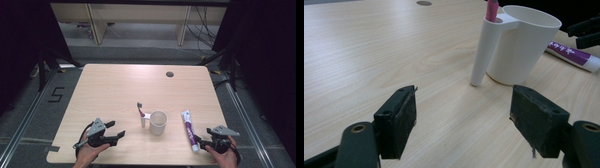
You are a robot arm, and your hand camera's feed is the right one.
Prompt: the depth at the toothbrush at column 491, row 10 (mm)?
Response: 148

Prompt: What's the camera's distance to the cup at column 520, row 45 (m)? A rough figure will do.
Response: 0.19

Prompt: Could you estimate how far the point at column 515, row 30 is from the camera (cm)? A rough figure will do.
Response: 18

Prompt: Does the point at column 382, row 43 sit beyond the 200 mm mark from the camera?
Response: yes

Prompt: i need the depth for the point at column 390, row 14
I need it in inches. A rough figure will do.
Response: 15

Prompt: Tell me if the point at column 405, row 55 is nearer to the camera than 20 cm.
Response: no

